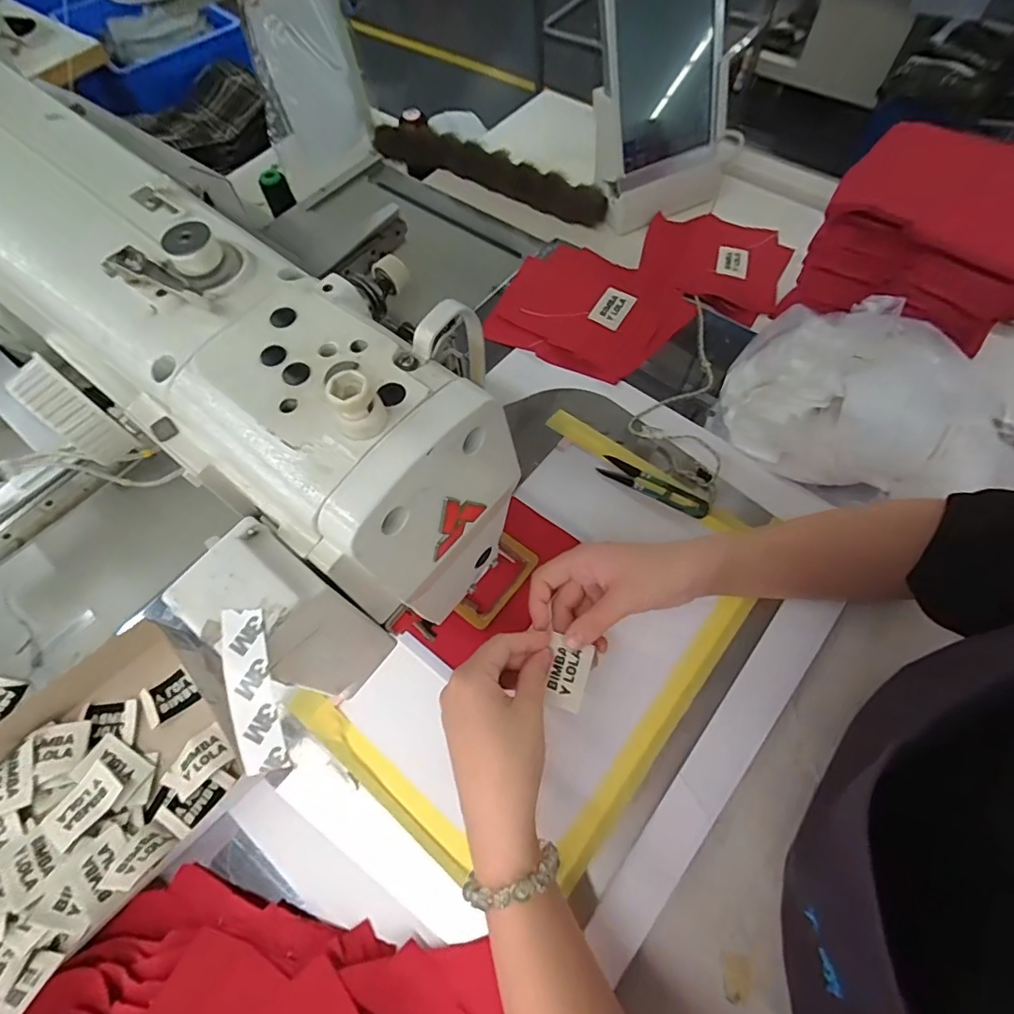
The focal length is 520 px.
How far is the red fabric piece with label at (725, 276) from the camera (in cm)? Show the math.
Edges: (645, 238), (778, 284)
Physical span ~ 17.2 cm
Span in pixels = sqrt((778 - 645)**2 + (284 - 238)**2) = 141 px
Distance from the camera = focal length * physical span / span in pixels = 520 * 17.2 / 141 = 63.4 cm
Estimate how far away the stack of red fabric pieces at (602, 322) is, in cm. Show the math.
Edges: (508, 284), (667, 342)
Physical span ~ 18.9 cm
Span in pixels = sqrt((667 - 508)**2 + (342 - 284)**2) = 169 px
Distance from the camera = focal length * physical span / span in pixels = 520 * 18.9 / 169 = 58.2 cm
